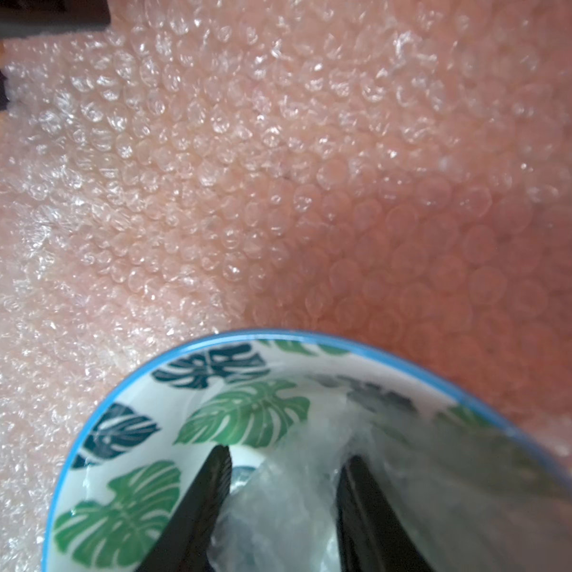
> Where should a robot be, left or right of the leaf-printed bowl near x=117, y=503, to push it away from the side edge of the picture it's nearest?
left
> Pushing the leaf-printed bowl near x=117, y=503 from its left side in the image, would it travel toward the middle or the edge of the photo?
the middle
